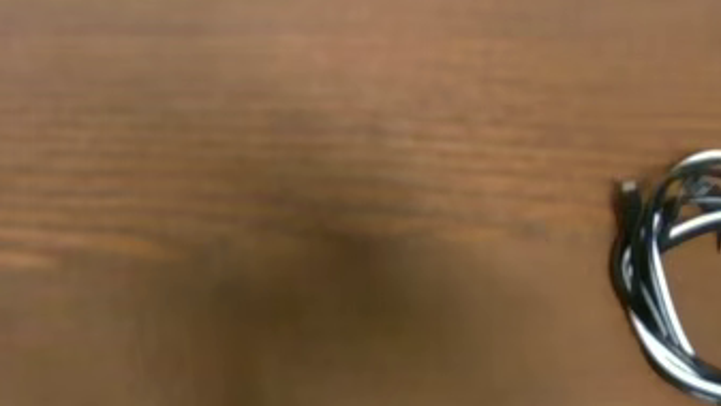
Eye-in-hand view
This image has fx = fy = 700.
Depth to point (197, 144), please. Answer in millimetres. 374 mm.
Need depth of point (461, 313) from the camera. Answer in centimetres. Roughly 33.3 cm.
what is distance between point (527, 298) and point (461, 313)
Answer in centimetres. Roughly 3.5 cm in a straight line.
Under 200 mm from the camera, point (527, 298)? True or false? false
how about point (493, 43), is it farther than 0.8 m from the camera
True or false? false
